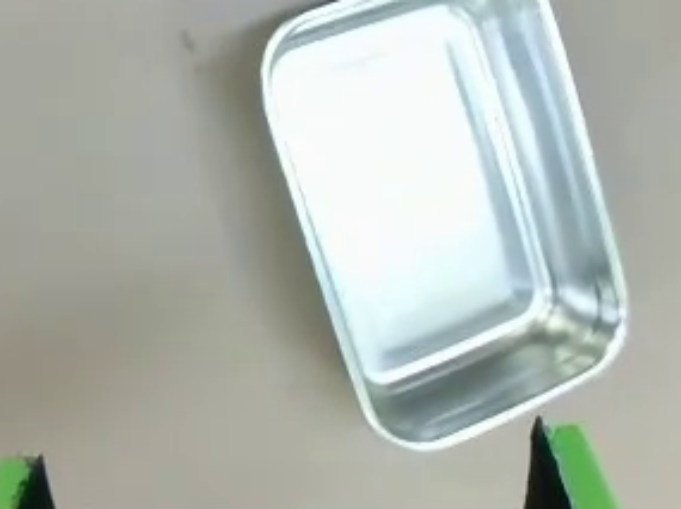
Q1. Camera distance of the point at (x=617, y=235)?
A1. About 43.4 cm

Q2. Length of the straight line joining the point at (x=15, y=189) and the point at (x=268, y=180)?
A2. About 11.1 cm

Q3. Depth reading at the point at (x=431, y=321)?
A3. About 40.8 cm

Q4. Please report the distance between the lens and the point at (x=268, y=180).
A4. About 37.9 cm

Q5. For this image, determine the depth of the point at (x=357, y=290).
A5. About 39.5 cm

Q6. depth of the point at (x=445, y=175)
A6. About 40.1 cm

